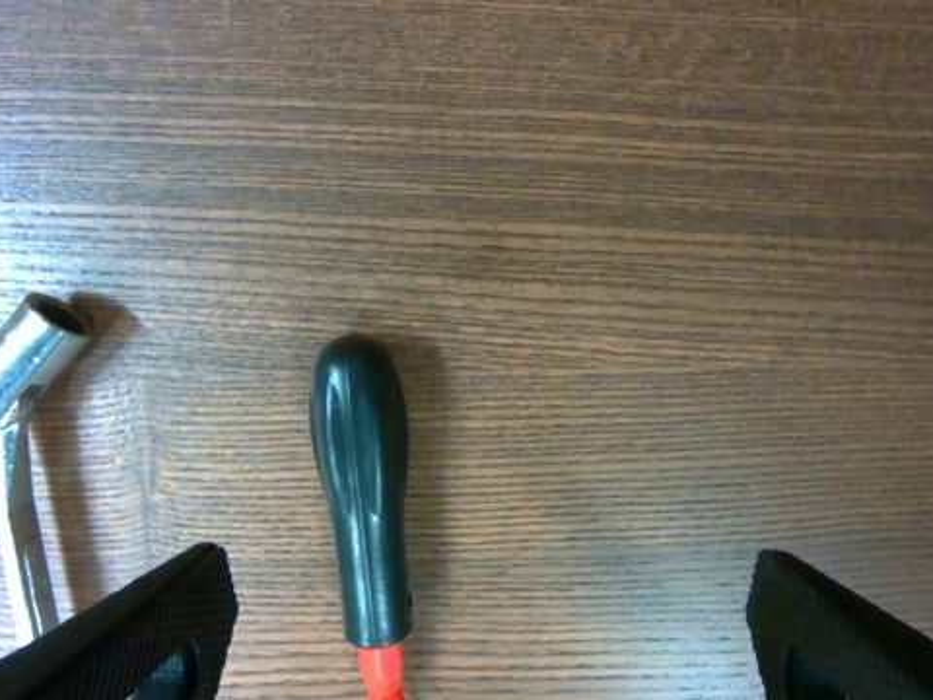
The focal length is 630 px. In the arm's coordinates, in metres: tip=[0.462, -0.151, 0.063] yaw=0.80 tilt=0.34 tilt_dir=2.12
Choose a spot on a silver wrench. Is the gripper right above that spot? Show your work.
Silver wrench: pixel (37, 343)
Going straight down, the gripper lands at: (468, 451)
Offset right in the image: about -0.101 m
Offset up in the image: about 0.030 m
Image right, in the arm's axes = (cos(yaw), sin(yaw)) = (cos(0.80), sin(0.80)) = (0.697, 0.717)
Image up, in the arm's axes = (-sin(yaw), cos(yaw)) = (-0.717, 0.697)
Move = offset right * image right + offset up * image up = -0.101 * (0.697, 0.717) + 0.030 * (-0.717, 0.697) = (-0.092, -0.052) m
New position = tip + move = (0.462, -0.151) + (-0.092, -0.052) = (0.370, -0.203) m
Distance to move = sqrt((-0.092)^2 + (-0.052)^2) = 0.106 m
Lined up (within 0.02 m)? 0.106 >= 0.02, so no
